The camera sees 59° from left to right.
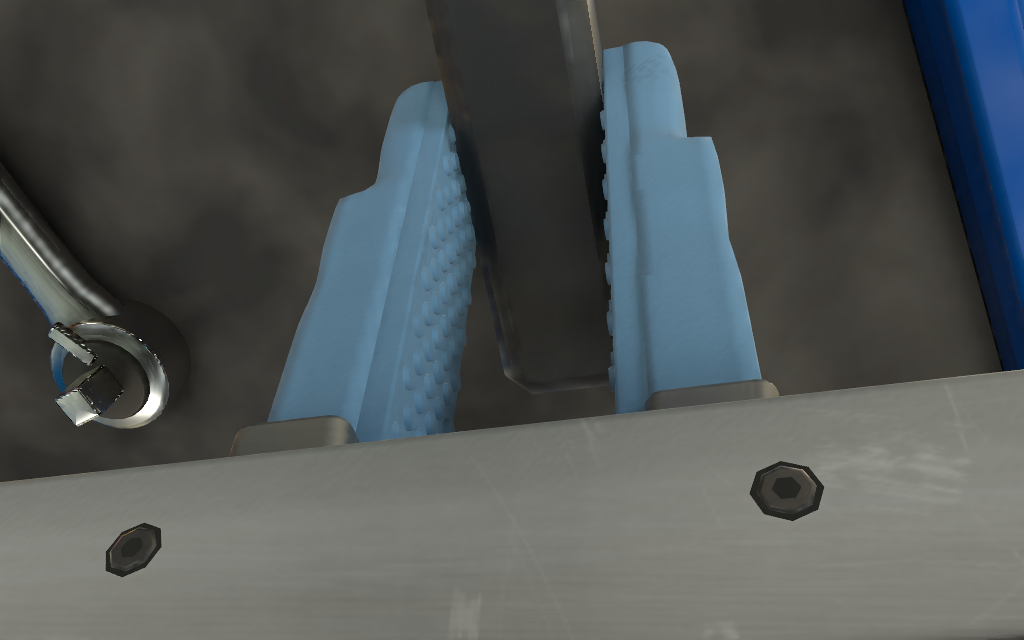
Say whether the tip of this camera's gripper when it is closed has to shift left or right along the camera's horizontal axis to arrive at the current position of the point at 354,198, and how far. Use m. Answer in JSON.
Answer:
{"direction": "left", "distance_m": 0.027}

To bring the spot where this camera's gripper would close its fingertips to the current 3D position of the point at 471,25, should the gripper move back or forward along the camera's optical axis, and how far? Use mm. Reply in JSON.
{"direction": "back", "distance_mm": 23}

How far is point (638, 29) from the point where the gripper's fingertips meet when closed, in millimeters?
65

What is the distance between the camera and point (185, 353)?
0.26m

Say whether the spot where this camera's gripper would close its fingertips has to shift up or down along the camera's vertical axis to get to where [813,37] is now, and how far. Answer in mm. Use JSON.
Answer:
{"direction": "up", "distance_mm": 28}

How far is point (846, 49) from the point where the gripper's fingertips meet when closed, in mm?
87

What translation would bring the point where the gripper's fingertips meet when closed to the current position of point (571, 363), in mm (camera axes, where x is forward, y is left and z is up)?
(-6, -5, -41)

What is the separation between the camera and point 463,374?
249 millimetres

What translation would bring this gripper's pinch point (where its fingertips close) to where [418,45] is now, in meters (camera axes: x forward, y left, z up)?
(0.061, 0.027, 0.030)

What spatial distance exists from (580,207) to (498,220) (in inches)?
0.50

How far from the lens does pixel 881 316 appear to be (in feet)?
0.73

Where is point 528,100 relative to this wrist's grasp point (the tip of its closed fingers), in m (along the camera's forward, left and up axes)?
(-0.020, 0.002, -0.002)

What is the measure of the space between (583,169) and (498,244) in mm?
17

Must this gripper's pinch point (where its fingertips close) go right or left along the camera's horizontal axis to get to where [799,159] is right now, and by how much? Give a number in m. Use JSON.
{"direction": "right", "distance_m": 0.062}

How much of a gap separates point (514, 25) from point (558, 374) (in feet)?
0.18

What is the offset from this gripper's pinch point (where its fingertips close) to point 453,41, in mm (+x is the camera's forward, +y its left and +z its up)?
(-21, 13, 6)

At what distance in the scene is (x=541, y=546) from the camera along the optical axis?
2.51 inches

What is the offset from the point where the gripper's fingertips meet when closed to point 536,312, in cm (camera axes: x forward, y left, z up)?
(-0.8, 0.1, -3.3)

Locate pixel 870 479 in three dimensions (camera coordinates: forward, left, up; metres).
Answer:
(0.061, -0.024, -0.011)

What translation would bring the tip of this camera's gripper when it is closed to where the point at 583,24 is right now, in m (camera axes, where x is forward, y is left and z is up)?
(-0.022, -0.005, 0.008)
